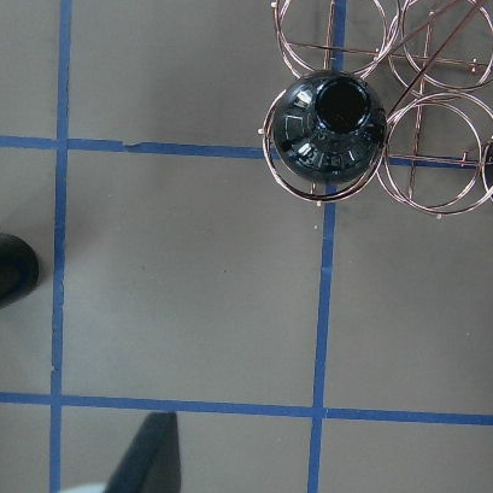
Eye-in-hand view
(1) Depth reading at the bottle at pixel [329, 123]?
Solution: I'd say 9.8 inches.
(2) Is my end effector aligned on the bottle at pixel [329, 123] inside 2 inches?
Solution: No
